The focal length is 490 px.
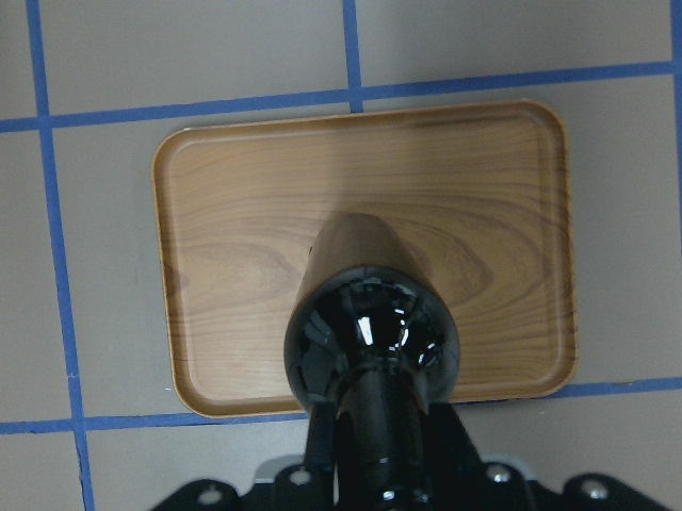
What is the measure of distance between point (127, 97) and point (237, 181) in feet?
0.349

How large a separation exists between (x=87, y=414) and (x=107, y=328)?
0.240 ft

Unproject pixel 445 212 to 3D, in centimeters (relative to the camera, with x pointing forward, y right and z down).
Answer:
(37.7, 7.7, -3.2)

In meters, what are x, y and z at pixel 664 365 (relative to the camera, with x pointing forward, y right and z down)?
(0.382, 0.248, 0.087)

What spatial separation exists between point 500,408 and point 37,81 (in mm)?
441

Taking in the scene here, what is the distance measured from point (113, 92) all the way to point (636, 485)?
51.3 cm

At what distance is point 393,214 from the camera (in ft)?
1.238

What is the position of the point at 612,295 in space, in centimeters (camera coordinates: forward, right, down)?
(37.9, 20.5, 3.2)

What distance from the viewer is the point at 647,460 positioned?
387 millimetres

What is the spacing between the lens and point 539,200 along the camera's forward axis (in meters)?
0.374

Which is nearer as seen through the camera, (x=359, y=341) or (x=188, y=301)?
(x=359, y=341)

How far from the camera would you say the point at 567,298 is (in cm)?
37.9

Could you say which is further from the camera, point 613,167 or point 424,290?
point 613,167

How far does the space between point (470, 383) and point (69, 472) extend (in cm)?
33.2

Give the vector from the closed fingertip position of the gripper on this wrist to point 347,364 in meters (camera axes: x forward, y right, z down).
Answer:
(0.012, -0.011, -0.020)

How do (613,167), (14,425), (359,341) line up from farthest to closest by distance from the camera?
(14,425), (613,167), (359,341)

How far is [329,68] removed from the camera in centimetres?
37.3

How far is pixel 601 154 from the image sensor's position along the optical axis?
37.2cm

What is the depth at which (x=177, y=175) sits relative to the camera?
37.9 centimetres

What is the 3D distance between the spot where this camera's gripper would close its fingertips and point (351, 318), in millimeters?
42

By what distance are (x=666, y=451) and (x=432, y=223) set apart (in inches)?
10.23

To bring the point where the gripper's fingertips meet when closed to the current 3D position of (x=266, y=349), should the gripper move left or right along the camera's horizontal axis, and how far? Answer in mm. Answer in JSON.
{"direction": "left", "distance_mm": 74}

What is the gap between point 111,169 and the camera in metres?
0.382

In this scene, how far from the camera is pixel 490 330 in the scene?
0.382 m

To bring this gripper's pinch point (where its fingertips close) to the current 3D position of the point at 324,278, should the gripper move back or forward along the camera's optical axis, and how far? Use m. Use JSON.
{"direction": "forward", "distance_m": 0.039}

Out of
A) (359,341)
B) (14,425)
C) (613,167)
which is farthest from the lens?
(14,425)
